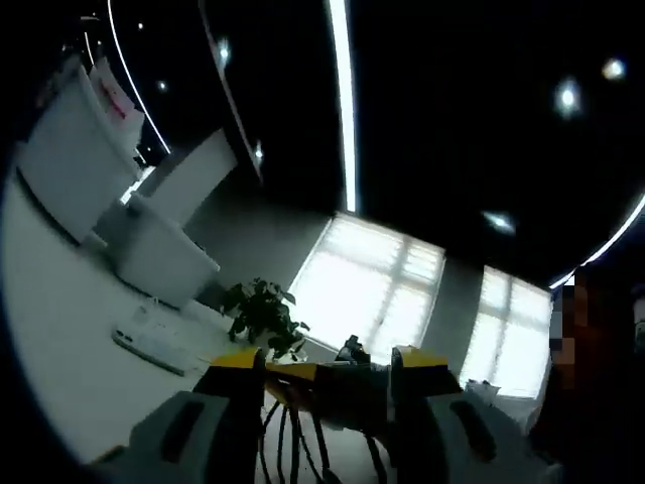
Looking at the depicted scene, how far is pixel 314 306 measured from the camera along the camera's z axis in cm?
267.8

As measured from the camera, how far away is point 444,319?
2.472 metres

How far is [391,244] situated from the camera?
3.056 meters

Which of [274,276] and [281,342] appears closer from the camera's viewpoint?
[281,342]

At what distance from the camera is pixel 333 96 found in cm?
193.7

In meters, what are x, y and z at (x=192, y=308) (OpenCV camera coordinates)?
(-0.702, 0.317, 0.900)

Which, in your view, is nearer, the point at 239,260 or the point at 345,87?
the point at 345,87

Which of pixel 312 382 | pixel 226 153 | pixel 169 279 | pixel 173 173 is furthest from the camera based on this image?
pixel 226 153

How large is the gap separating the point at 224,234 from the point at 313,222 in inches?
62.27

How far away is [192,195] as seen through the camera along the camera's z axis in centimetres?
252.1

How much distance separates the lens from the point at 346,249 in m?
3.060

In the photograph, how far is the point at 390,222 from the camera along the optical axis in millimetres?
3247

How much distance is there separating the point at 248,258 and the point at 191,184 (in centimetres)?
140.7

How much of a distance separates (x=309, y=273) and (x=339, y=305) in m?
0.598

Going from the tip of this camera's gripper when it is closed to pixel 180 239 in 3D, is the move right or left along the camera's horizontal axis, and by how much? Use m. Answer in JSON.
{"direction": "left", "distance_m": 0.462}

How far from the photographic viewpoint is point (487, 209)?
2.262m

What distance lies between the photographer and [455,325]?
94.93 inches

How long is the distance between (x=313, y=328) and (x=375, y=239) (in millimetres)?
1538

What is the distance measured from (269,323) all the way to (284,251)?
2.244 m

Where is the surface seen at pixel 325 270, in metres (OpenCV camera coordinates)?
(-0.062, 0.336, 2.924)

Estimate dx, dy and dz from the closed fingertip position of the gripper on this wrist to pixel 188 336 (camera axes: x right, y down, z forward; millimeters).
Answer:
(-395, 204, 342)

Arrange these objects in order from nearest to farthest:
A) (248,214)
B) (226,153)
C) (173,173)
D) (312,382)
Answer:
(312,382)
(173,173)
(226,153)
(248,214)

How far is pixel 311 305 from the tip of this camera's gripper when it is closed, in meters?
2.668

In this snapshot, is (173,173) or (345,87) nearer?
(345,87)

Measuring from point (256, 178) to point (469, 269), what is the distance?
396.2cm

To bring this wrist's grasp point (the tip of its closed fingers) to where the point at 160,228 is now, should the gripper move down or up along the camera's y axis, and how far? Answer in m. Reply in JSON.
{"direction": "up", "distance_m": 0.102}

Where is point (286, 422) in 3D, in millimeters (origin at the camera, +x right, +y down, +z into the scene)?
(-80, 328, 289)
